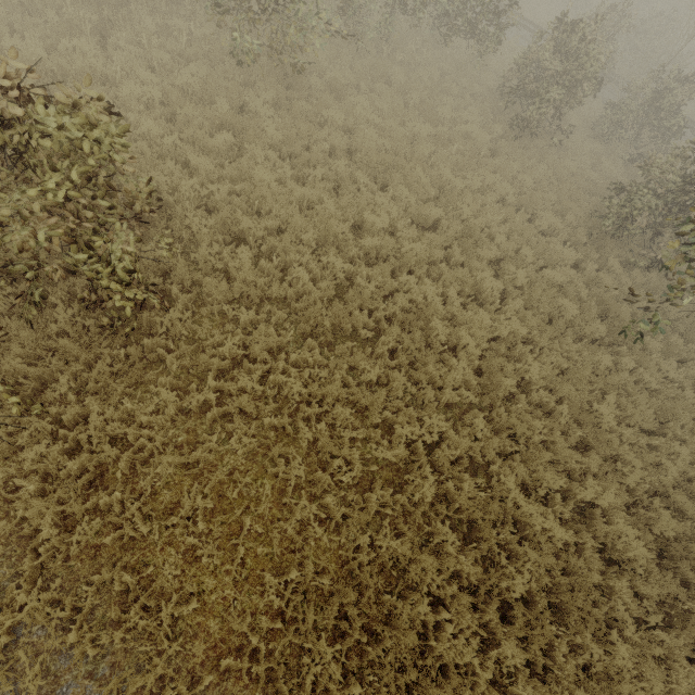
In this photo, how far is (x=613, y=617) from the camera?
6.21m

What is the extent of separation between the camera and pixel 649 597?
21.1 feet

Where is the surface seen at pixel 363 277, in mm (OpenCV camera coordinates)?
(361, -1604, 7957)

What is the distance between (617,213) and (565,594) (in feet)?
36.4

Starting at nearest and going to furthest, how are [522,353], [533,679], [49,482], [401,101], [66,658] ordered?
[66,658] < [49,482] < [533,679] < [522,353] < [401,101]

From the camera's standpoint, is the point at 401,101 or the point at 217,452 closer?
the point at 217,452

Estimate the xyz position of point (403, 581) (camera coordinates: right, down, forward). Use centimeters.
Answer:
(88, 367, 546)

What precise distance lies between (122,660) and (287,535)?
225 centimetres

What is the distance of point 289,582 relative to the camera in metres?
4.93

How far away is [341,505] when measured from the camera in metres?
5.70

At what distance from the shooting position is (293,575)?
482 centimetres

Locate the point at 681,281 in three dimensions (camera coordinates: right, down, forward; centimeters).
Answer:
(637, -125, 663)

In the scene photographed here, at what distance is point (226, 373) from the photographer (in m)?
6.20

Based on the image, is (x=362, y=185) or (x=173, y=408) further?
(x=362, y=185)

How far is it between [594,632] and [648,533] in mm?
2195

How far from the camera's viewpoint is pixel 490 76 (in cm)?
1561

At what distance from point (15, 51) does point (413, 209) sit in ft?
25.9

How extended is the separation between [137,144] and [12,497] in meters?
7.61

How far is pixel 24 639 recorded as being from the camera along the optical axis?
385 centimetres

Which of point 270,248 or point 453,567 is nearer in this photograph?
point 453,567

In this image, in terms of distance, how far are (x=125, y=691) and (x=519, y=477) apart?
21.7 ft

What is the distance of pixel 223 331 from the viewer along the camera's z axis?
21.5 ft

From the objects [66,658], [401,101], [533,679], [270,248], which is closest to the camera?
[66,658]
